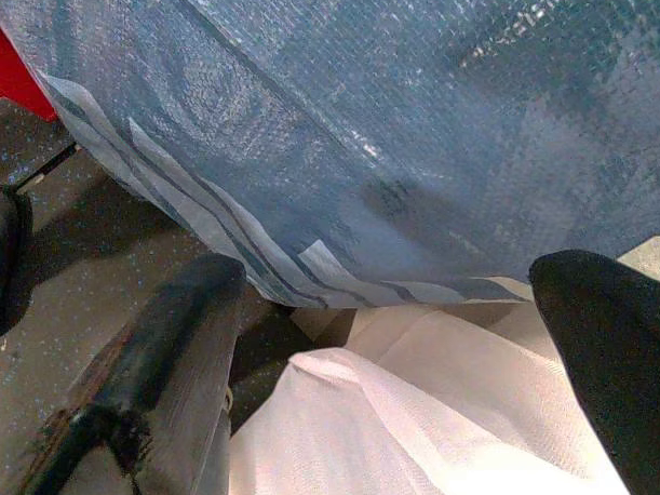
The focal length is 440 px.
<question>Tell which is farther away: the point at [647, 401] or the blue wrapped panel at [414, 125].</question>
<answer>the blue wrapped panel at [414, 125]</answer>
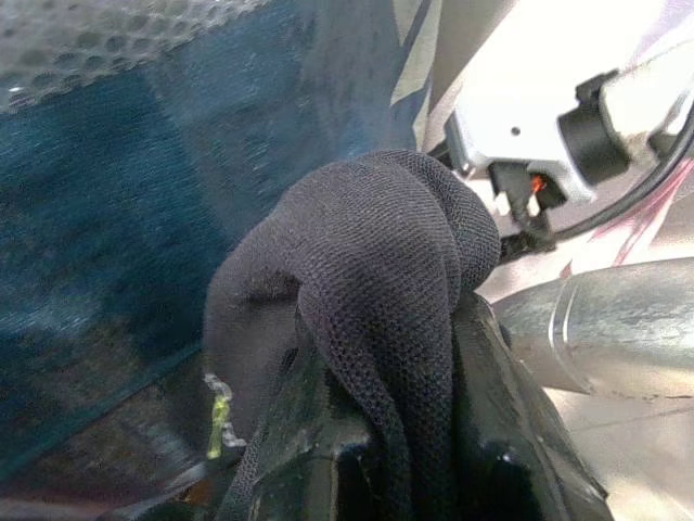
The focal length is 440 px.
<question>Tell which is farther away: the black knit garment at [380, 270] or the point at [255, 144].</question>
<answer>the point at [255, 144]</answer>
